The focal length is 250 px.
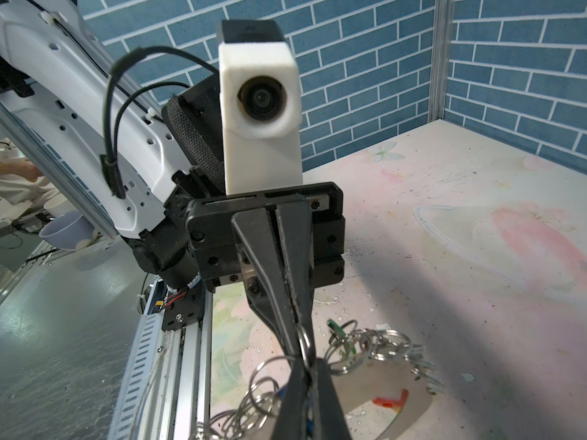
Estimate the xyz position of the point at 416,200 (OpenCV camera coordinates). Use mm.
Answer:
(253, -36, 496)

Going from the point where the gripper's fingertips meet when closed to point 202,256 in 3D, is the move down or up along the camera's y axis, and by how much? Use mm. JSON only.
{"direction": "up", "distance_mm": 35}

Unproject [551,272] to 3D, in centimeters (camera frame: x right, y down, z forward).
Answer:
(35.2, 6.7, 31.6)

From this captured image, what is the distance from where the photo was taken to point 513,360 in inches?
10.14

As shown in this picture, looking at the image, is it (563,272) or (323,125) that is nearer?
(563,272)

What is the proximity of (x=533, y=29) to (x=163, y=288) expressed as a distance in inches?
33.86

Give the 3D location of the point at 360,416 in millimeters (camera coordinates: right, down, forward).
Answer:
(74, 203, 261)

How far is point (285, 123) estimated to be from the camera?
0.11 meters

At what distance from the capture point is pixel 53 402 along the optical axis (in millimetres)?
390

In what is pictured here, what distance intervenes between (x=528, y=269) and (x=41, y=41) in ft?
1.91

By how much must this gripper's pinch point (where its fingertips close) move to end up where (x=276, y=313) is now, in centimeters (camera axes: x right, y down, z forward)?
(-1.1, -1.9, 0.8)

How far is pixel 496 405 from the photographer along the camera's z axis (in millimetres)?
235

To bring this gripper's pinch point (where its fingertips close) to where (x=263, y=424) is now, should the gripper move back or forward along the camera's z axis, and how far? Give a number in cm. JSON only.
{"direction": "back", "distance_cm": 3.2}

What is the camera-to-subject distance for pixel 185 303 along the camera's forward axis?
1.486 feet

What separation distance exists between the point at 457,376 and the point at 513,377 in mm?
55

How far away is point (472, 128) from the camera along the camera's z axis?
26.40 inches

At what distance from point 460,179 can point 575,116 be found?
0.21m

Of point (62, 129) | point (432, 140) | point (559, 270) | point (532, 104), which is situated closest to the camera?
point (62, 129)

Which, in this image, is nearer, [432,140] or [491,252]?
[491,252]

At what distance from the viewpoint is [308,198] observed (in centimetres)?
15.0

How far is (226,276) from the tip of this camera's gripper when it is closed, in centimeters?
8.1

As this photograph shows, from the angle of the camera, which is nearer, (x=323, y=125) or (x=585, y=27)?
(x=585, y=27)

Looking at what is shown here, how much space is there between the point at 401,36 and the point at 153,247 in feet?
2.44

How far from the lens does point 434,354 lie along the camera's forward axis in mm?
285

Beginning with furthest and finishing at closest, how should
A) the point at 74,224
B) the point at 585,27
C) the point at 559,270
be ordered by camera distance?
the point at 74,224 → the point at 585,27 → the point at 559,270

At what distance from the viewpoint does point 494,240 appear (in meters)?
0.38

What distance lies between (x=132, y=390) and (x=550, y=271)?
0.61 m
